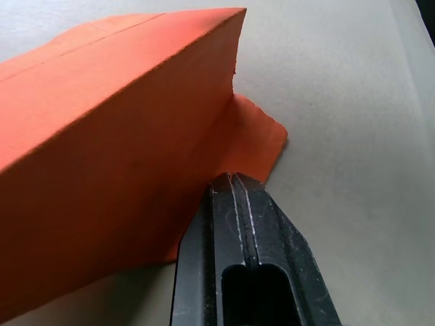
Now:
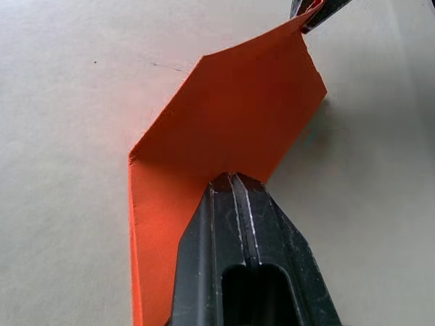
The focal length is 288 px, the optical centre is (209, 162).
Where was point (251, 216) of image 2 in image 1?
on the gripper
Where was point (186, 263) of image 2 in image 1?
on the gripper
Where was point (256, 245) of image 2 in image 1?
on the gripper
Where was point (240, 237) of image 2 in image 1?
on the gripper
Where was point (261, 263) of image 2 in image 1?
on the gripper
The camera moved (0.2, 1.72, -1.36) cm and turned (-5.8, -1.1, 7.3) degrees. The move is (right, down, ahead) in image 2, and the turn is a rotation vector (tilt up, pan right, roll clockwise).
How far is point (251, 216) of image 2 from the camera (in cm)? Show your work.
In image 1: it moves with the camera, so can't triangulate
Depth ≈ 6.6 cm
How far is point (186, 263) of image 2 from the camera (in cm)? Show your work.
In image 1: it moves with the camera, so can't triangulate
Depth ≈ 6.1 cm
